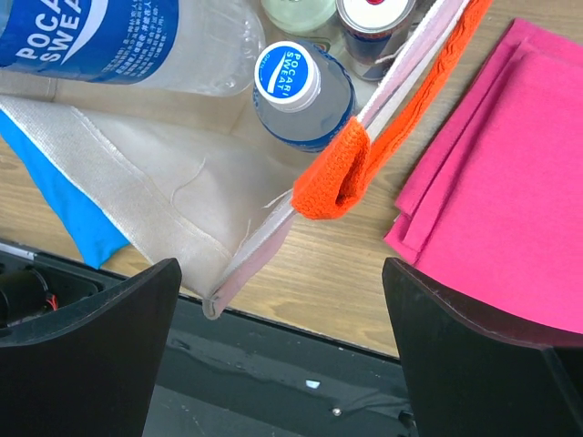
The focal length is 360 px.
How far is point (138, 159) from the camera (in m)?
0.183
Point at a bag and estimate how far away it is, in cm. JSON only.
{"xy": [185, 170], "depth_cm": 19.6}
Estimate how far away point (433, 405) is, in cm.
9.8
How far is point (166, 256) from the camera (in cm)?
15.7
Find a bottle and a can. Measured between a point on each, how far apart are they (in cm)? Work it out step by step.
Bottle: at (304, 99), depth: about 17.6 cm
Can: at (377, 25), depth: about 22.9 cm
Gap across the image: about 8.3 cm
Depth gap = 22.9 - 17.6 = 5.3 cm
Distance = sqrt(gap across the image^2 + depth gap^2) = sqrt(8.3^2 + 5.3^2) = 9.8 cm
